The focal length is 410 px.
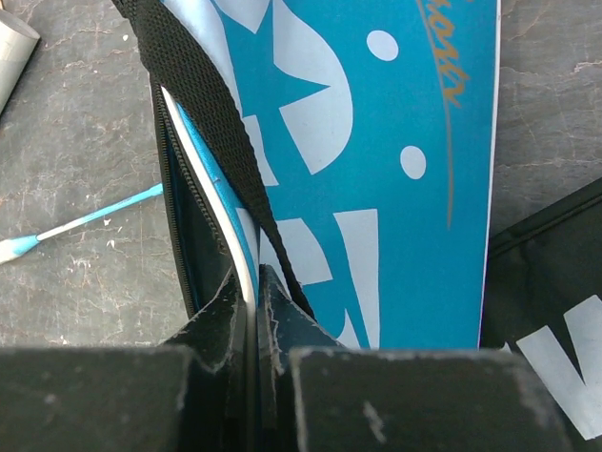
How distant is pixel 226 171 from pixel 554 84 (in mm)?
229

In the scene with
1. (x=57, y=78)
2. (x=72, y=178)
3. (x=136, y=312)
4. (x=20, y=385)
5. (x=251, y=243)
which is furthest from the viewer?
(x=57, y=78)

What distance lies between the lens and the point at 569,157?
249 mm

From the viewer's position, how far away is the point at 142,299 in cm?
38.2

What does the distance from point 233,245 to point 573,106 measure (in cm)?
23.6

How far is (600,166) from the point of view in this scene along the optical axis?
0.797 ft

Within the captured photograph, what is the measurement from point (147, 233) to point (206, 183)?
30.0 centimetres

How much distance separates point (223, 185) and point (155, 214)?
29.5 cm

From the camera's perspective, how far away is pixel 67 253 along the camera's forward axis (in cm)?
44.0

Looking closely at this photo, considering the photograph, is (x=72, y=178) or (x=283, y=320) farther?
(x=72, y=178)

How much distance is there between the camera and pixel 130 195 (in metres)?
0.40

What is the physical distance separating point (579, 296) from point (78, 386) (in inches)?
9.35

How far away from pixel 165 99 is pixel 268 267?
5.9 centimetres

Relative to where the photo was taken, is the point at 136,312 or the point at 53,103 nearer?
the point at 136,312

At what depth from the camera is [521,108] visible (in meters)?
0.26

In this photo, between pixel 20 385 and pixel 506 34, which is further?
pixel 506 34

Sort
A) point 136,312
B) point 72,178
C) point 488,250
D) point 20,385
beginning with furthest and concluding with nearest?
1. point 72,178
2. point 136,312
3. point 488,250
4. point 20,385

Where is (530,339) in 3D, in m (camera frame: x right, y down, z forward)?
(0.115, 0.057, 0.220)

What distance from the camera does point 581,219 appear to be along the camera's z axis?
223 millimetres

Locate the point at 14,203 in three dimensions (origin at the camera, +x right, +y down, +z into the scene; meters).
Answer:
(-0.373, -0.029, 0.498)

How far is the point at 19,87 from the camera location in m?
0.52

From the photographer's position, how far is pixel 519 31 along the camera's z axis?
267mm

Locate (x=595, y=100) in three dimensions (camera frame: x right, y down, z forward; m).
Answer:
(0.164, -0.070, 0.247)
